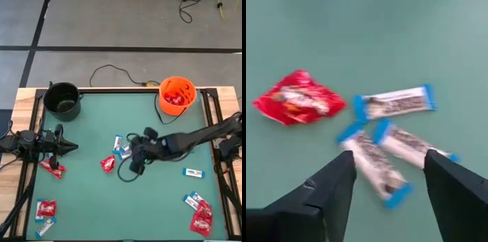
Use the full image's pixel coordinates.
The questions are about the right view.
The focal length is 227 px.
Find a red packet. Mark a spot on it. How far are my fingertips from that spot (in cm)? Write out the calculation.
Where the fingertips would meet: pixel (394, 164), depth ≈ 10.9 cm
Red packet: pixel (299, 97), depth ≈ 24.4 cm
Ahead = object depth - fingertip depth = 24.4 - 10.9 = 13.5 cm
Right of the fingertips ≈ -9.0 cm
Down from the fingertips ≈ -4.9 cm
Total distance = √(ahead² + right² + down²) = √(13.5² + (-9.0)² + (-4.9)²) = 16.9 cm
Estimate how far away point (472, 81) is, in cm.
29.6
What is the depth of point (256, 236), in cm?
3.5
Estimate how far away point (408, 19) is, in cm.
31.3
